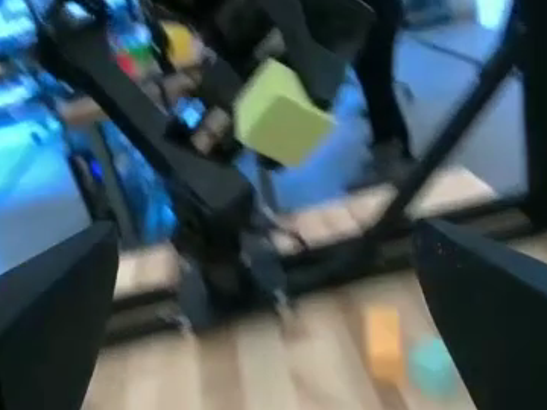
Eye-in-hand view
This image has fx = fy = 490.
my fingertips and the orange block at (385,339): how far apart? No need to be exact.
about 37 centimetres

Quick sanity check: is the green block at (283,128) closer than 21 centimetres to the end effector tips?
yes

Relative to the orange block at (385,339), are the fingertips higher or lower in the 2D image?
higher

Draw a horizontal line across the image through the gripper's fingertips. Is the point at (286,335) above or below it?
below

